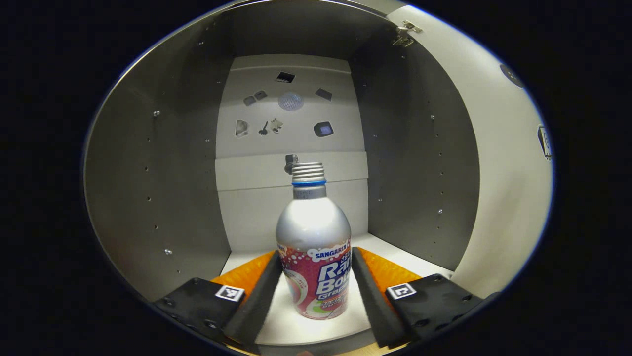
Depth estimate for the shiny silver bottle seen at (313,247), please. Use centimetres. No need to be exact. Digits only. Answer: 10
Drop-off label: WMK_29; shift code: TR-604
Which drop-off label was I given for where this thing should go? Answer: WMK_29
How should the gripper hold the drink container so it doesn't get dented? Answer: Gently, around its body
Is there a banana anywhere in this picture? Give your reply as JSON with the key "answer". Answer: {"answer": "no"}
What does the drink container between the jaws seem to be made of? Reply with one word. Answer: Metal
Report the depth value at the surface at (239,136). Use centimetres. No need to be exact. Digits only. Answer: 31
